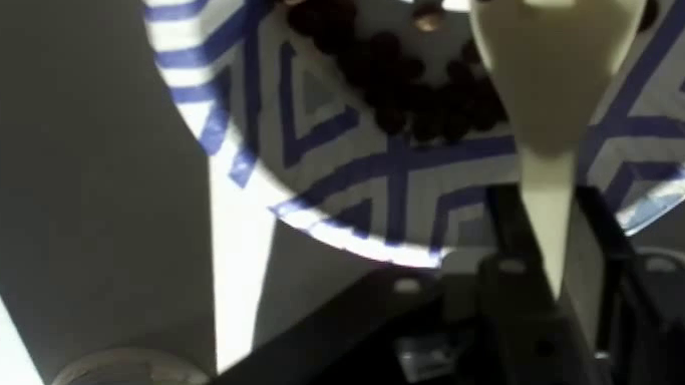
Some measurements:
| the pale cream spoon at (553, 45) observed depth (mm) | 148 |
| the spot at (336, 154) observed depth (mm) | 189 |
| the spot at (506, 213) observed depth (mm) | 152 |
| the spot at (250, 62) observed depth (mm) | 170 |
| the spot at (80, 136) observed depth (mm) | 212 |
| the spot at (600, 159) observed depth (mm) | 184 |
